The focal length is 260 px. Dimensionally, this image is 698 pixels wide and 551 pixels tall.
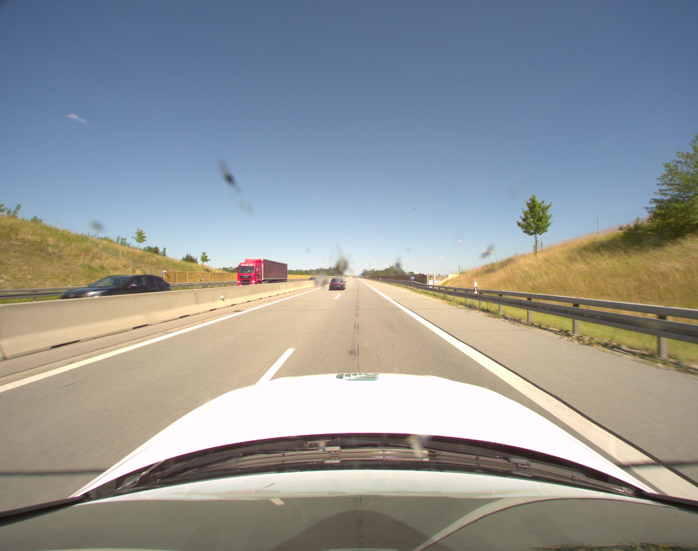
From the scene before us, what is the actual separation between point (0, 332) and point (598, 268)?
21846 millimetres

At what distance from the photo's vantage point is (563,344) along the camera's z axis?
5562 millimetres

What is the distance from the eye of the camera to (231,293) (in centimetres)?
1407

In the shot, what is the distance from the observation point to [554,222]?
2095cm

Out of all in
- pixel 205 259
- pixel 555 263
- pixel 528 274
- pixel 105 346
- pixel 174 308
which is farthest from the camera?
pixel 205 259

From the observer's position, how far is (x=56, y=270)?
23.7 metres

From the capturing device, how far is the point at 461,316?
946cm

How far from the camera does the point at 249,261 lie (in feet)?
118

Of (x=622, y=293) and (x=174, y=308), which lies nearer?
(x=174, y=308)

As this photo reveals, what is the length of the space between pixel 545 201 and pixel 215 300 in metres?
25.0

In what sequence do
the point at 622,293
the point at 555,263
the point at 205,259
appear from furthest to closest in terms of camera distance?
the point at 205,259, the point at 555,263, the point at 622,293

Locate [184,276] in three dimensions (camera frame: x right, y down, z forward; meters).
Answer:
(-21.78, 0.36, 33.62)

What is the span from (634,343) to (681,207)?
1240cm

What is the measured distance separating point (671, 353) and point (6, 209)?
58823 millimetres

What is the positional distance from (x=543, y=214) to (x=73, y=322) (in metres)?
27.1

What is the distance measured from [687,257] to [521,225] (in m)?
11.8

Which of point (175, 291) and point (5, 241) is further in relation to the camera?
point (5, 241)

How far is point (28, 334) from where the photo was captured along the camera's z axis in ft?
17.4

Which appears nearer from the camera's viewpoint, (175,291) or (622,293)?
(175,291)

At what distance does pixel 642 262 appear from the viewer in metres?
12.4

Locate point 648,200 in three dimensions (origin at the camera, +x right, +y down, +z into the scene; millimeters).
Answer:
(15906, -3905, 14106)

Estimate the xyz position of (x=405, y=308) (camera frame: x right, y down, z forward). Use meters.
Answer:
(2.39, 1.57, 11.97)

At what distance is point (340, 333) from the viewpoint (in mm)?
6952
